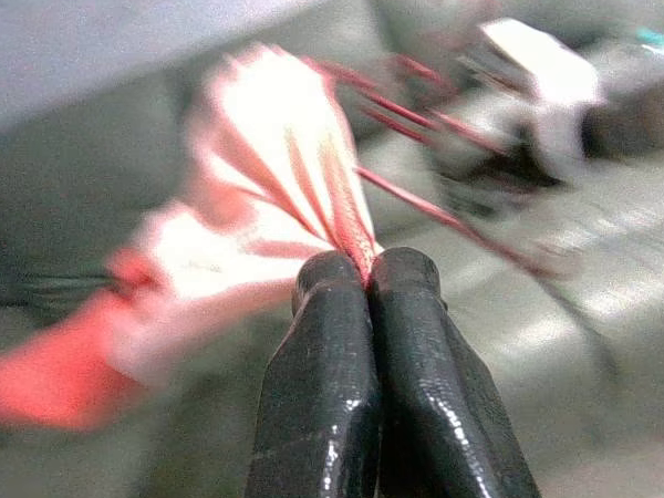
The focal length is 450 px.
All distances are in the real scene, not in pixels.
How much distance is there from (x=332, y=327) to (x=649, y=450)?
1.104 meters

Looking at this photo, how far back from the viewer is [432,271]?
3.65 inches

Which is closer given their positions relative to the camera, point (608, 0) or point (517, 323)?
point (517, 323)

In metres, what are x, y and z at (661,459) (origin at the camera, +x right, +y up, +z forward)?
(0.639, -0.409, 0.872)

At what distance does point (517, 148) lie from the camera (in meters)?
0.325

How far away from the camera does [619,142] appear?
262 mm

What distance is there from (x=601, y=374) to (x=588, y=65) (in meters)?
0.573

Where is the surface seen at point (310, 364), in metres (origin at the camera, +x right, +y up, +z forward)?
(-0.003, -0.016, 0.060)

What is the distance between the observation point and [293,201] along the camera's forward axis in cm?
12.8

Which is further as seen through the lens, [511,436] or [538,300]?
[538,300]

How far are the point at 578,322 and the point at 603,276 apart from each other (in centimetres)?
11.4

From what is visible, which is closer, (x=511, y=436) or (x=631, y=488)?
(x=511, y=436)

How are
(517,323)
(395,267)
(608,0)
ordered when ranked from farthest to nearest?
(608,0), (517,323), (395,267)

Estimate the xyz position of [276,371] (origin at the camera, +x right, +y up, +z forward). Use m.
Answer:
(-0.008, -0.018, 0.064)

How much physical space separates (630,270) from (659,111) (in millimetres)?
615

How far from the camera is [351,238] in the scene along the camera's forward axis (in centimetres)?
11.0

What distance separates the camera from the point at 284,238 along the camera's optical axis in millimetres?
126

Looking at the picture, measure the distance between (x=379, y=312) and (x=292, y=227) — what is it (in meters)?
0.057

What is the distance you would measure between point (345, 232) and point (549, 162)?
9.94 inches

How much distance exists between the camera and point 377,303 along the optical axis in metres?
0.078

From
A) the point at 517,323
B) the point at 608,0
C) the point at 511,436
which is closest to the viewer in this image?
the point at 511,436

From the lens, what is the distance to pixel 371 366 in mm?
62

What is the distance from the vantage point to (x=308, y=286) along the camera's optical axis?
0.281ft
